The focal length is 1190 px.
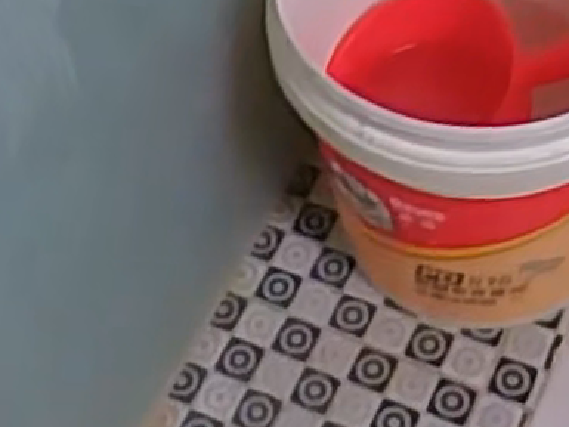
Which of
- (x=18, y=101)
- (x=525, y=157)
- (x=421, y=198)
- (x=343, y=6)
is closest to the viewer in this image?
(x=18, y=101)

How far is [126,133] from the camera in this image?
772 millimetres

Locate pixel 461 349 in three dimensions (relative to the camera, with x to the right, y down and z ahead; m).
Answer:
(0.149, 0.115, 0.995)

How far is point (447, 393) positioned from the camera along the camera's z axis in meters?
0.973

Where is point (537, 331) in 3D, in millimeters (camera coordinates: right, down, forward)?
(214, 101, 998)

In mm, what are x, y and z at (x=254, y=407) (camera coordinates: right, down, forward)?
(-24, 159, 987)

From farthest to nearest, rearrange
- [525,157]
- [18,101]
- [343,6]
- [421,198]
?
[343,6] > [421,198] > [525,157] > [18,101]

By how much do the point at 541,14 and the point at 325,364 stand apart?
1.154 feet

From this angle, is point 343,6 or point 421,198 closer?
point 421,198

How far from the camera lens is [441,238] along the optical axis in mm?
875

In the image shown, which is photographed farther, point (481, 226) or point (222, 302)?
point (222, 302)

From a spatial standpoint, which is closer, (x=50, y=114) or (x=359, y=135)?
(x=50, y=114)

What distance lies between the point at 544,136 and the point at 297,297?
359 millimetres

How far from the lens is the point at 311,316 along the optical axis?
102.7cm

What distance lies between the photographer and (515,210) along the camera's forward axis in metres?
0.820

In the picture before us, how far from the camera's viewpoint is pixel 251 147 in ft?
3.322

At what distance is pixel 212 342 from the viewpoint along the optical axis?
1020 millimetres

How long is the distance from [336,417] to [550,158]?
0.324 metres

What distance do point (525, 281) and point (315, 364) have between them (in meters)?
0.194

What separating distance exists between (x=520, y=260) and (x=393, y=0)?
247mm

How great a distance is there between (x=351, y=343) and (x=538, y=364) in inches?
6.27

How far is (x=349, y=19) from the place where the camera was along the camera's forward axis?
0.980 m

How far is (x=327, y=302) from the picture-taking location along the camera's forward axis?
103.2 centimetres
